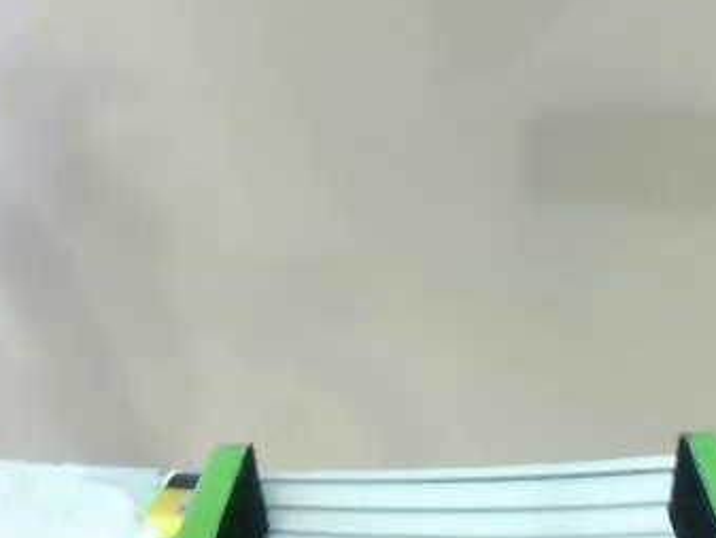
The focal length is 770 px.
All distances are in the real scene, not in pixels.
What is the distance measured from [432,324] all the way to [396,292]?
2.0 cm

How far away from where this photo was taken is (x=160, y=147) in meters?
0.339

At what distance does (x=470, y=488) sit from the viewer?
1.809 feet

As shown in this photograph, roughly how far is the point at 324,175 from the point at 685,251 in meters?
0.144

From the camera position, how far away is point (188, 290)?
372mm

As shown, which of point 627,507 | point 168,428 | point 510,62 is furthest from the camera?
point 627,507

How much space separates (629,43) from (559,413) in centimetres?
15.8

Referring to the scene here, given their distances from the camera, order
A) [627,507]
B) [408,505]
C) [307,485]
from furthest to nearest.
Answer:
[307,485], [408,505], [627,507]

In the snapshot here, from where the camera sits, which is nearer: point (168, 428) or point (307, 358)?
point (307, 358)

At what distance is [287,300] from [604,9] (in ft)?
0.617

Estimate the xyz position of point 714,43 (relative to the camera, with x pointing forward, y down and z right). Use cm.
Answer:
(22.3, -7.3, 11.4)

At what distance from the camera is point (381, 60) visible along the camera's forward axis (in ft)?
0.905

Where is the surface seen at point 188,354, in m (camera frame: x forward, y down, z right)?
(0.394, 0.044, -0.089)

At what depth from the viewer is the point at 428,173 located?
0.289 m

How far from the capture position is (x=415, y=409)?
34.7cm

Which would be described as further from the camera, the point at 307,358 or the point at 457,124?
the point at 307,358

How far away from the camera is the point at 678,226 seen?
0.843 ft

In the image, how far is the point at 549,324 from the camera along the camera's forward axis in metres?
0.298

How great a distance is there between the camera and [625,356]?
290 millimetres

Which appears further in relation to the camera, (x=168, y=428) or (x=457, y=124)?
(x=168, y=428)

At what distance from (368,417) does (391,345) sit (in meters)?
0.046

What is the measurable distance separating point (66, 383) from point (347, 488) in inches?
9.81

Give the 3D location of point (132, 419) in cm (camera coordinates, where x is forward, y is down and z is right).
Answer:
(44.4, 9.0, -13.6)
